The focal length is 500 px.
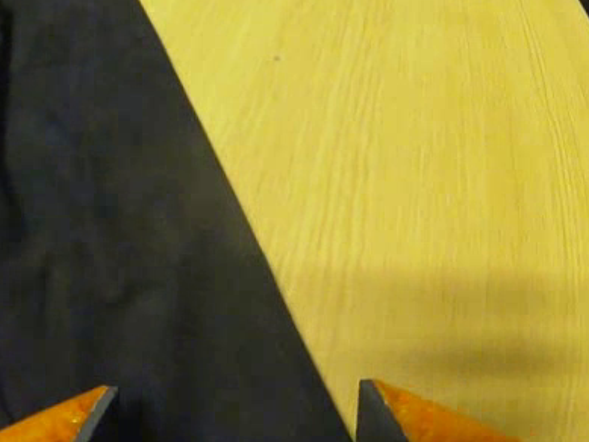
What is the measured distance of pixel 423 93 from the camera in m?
0.274

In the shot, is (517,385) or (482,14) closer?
(517,385)

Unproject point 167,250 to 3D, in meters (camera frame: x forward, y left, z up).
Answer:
(0.194, 0.050, -0.013)

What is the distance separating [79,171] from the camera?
0.204 metres

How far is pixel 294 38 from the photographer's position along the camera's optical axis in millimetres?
282

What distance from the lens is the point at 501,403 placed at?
0.186 metres

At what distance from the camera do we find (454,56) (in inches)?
11.82

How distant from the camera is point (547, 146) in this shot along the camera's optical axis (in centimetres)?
27.2

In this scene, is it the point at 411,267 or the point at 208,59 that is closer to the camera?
the point at 411,267

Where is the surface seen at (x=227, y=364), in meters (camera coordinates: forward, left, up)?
(0.174, 0.023, -0.059)

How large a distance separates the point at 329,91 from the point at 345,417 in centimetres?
18.3

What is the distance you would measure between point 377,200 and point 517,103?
14.0 centimetres

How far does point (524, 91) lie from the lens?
0.971 ft

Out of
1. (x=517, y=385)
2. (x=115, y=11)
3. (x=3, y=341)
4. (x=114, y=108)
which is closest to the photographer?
(x=3, y=341)

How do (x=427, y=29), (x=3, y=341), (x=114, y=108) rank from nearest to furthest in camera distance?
(x=3, y=341), (x=114, y=108), (x=427, y=29)

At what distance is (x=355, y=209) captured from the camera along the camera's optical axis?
0.223 m

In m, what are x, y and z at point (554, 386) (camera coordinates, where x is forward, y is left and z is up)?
(0.194, -0.121, -0.083)

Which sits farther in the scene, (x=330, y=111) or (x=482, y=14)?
(x=482, y=14)

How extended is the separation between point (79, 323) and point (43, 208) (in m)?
0.060

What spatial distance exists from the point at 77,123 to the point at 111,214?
0.198 ft

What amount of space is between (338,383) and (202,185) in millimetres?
109

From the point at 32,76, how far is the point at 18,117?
33 mm

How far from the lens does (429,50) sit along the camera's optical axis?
0.299 m
